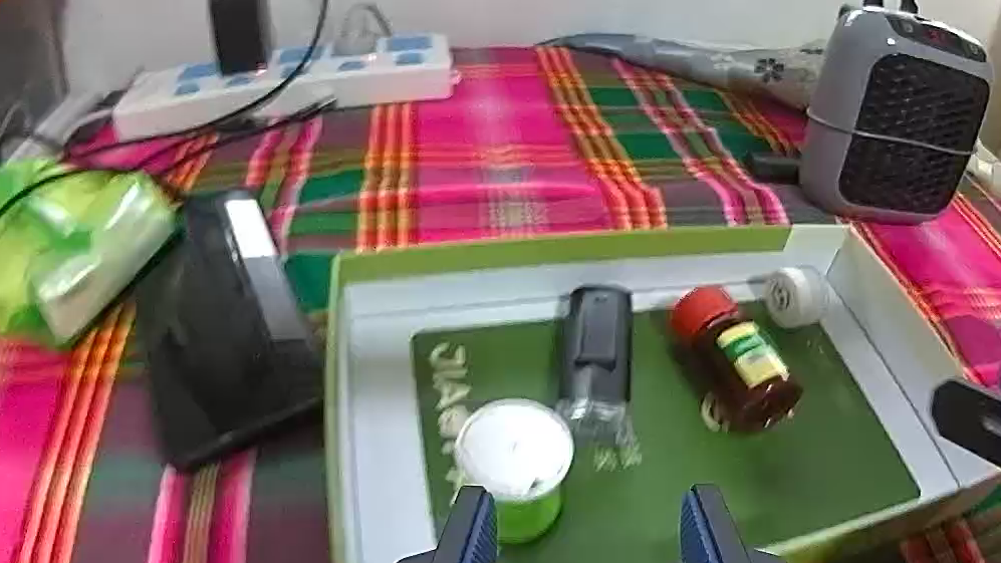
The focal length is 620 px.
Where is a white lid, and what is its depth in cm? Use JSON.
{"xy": [516, 455], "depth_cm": 17.8}
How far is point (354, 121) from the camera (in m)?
0.369
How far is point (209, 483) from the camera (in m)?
0.189
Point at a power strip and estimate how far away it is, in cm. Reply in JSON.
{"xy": [361, 82], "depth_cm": 37.6}
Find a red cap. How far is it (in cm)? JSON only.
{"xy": [703, 310], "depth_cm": 23.8}
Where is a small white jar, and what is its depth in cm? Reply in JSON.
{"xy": [797, 296], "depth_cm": 26.1}
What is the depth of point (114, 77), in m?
0.422
